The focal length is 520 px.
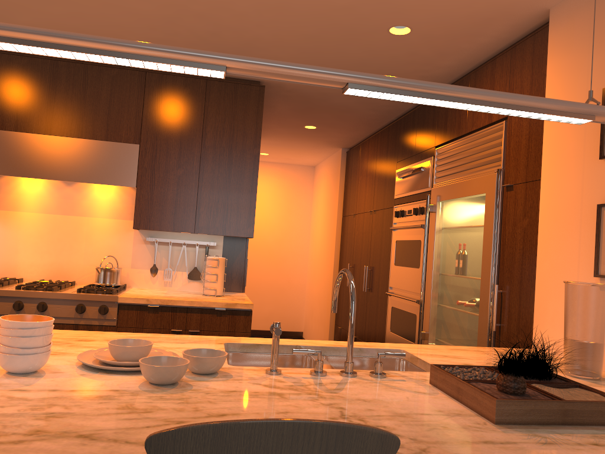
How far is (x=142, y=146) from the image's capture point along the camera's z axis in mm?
3860

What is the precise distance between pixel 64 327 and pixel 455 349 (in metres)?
2.47

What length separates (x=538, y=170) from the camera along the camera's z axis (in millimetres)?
2659

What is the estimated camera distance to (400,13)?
277cm

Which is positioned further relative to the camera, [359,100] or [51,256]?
[359,100]

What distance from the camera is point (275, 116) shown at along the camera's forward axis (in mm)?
5143

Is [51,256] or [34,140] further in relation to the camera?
[51,256]

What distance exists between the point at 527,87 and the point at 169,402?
8.09ft

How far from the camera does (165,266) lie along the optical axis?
416 cm

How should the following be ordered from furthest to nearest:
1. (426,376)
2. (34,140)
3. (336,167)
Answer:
(336,167), (34,140), (426,376)

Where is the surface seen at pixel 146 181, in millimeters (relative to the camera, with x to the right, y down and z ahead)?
(-1146, -337, 3858)

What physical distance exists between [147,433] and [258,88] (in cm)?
331

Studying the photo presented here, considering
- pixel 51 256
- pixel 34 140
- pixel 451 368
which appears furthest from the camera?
pixel 51 256

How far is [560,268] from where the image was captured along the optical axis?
238 cm

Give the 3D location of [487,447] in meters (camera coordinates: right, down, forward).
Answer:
(0.40, 0.47, 1.13)

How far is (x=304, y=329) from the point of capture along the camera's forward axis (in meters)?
7.82

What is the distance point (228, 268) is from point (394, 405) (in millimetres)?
3112

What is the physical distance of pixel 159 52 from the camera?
1524 millimetres

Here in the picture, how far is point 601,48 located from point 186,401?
2.18 meters

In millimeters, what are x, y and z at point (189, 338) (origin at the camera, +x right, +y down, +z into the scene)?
(-463, 456, 2146)

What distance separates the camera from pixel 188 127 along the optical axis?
155 inches

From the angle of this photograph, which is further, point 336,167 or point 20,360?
point 336,167

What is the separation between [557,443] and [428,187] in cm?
290
